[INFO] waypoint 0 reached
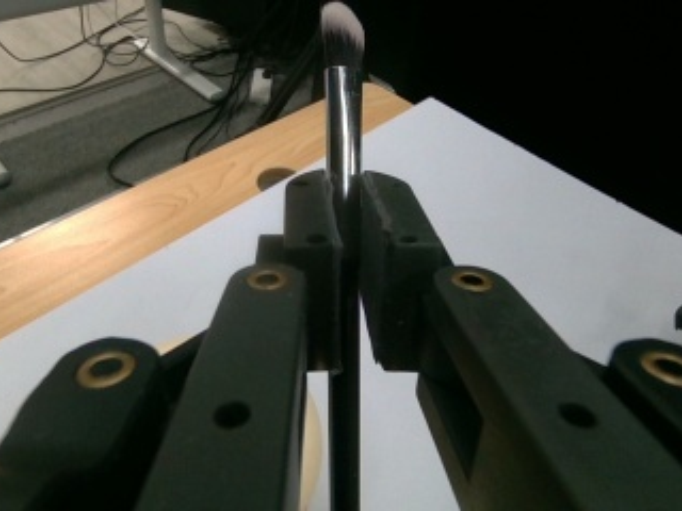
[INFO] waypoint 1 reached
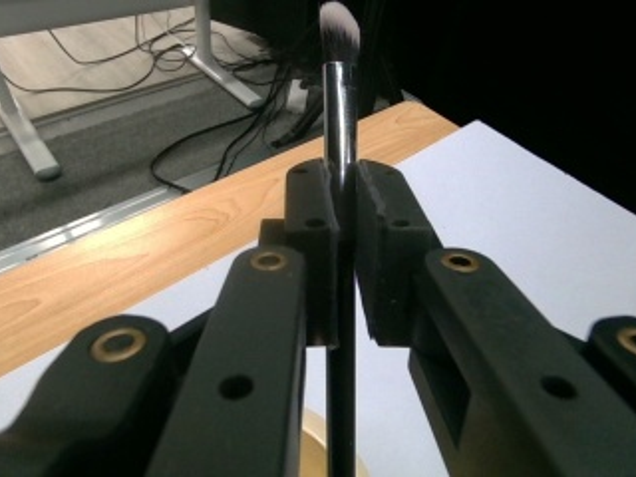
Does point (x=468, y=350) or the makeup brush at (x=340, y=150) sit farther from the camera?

the makeup brush at (x=340, y=150)

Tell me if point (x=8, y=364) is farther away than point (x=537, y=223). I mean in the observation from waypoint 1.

nope

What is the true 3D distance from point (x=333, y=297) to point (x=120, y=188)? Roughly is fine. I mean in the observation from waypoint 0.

1.4 m

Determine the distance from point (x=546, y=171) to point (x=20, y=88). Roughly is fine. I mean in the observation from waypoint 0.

1.8 m

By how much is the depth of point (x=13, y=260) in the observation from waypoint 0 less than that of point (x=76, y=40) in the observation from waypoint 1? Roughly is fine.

1.5 m

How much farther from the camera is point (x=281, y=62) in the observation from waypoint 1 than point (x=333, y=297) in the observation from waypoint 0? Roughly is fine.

1.8 m

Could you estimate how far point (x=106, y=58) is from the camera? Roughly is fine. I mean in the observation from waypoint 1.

1.8 m

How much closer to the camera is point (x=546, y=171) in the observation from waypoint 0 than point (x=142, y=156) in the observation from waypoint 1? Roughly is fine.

0.9 m

